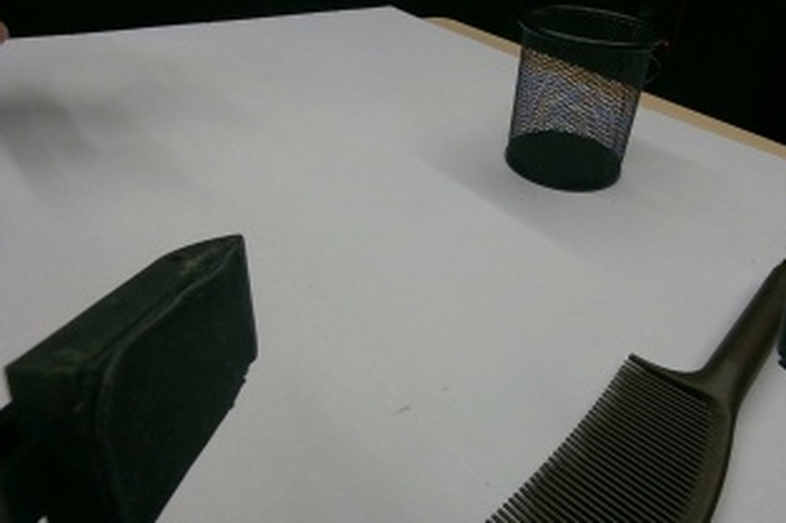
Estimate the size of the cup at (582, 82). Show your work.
True size: about 12.5 cm
Edges: (567, 188), (593, 7)
Apparent size = sqrt((593 - 567)^2 + (188 - 7)^2) = 183 px
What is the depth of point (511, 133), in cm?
37.4
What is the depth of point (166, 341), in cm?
6.3
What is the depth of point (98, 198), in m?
0.302
